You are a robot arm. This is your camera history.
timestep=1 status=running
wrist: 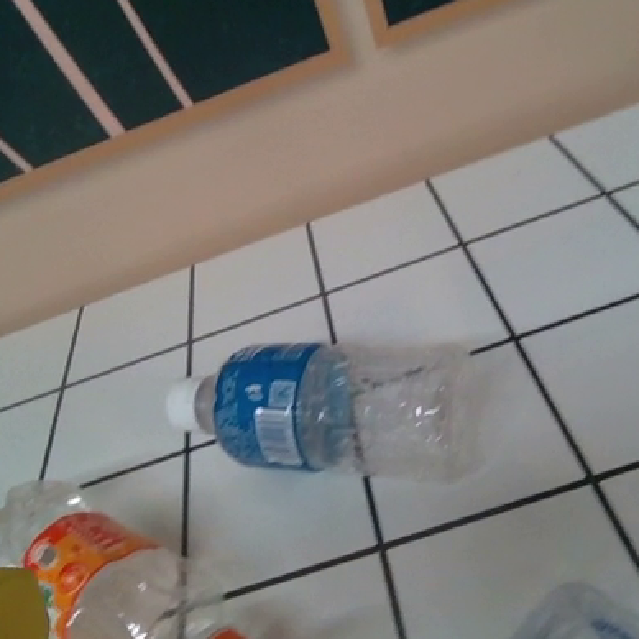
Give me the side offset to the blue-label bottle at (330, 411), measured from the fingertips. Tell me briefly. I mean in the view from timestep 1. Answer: Probably 0.010 m to the left.
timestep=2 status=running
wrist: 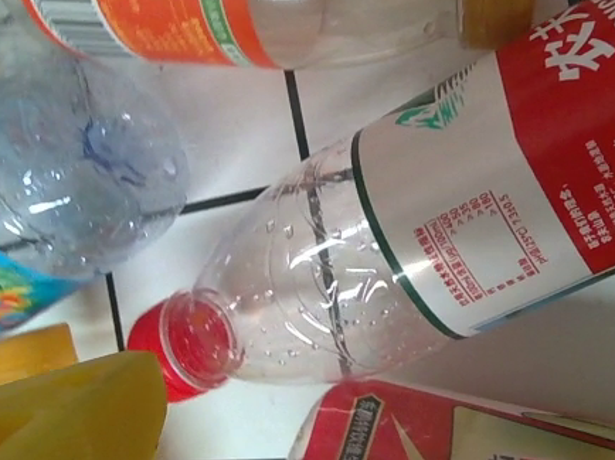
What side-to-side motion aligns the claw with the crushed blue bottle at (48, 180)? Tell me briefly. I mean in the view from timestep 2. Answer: Looks like 0.104 m to the left.
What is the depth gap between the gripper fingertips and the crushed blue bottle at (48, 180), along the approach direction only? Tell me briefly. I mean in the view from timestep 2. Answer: 0.079 m from the fingertips.
